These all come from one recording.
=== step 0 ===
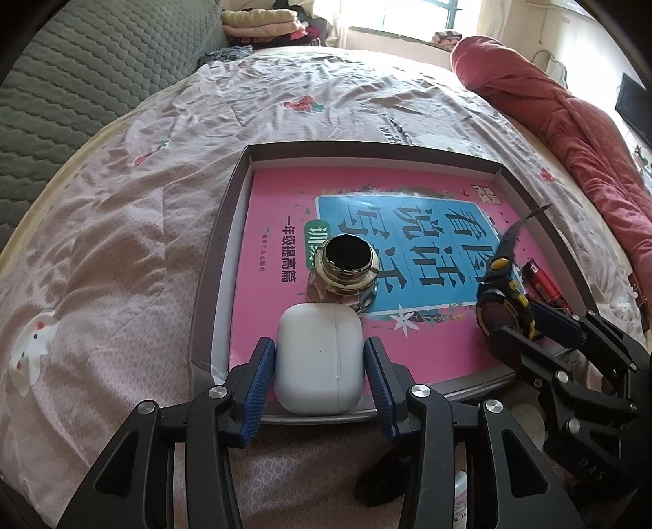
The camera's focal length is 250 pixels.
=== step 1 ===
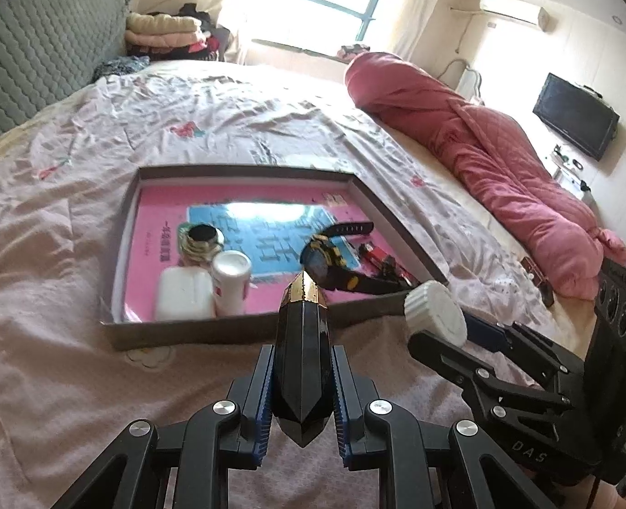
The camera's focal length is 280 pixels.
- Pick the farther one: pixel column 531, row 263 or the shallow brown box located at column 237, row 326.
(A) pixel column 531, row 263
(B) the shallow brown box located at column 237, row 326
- A
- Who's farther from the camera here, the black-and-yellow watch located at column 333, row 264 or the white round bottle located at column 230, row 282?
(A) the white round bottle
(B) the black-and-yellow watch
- B
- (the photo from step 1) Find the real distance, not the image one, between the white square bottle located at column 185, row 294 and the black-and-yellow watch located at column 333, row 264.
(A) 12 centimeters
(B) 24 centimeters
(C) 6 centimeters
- A
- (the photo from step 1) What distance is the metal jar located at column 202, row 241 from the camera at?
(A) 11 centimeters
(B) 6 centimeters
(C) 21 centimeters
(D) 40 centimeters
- C
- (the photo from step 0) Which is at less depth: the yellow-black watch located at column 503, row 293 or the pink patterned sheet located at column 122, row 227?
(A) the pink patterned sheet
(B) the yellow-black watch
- B
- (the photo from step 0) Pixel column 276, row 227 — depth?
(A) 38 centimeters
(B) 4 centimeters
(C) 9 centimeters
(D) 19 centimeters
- D
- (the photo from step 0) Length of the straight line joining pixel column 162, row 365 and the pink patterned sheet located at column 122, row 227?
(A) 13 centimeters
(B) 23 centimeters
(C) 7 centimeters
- A
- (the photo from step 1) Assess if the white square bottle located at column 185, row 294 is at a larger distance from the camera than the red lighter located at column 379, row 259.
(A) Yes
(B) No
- B
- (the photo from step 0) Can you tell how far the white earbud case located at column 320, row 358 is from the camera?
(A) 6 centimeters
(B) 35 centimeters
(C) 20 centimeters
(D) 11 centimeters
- D
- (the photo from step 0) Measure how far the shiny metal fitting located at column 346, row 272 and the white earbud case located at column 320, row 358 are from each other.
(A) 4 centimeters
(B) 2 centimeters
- A
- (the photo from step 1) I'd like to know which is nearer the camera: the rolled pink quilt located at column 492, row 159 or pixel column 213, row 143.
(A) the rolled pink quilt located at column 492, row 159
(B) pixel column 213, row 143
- B
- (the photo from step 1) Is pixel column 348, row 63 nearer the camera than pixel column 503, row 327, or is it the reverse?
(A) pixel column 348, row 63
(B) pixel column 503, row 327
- B
